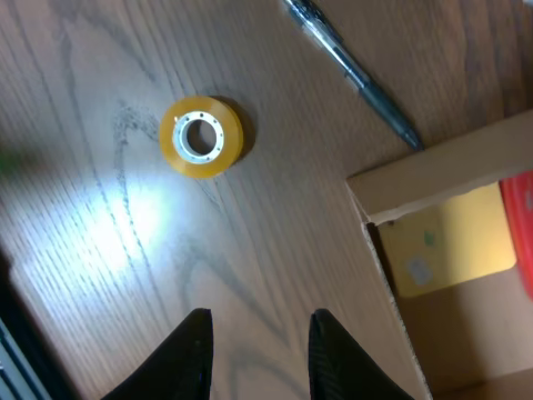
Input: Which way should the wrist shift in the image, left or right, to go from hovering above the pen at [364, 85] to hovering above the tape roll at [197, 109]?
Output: left
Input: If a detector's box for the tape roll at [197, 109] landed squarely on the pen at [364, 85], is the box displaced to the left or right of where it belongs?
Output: right
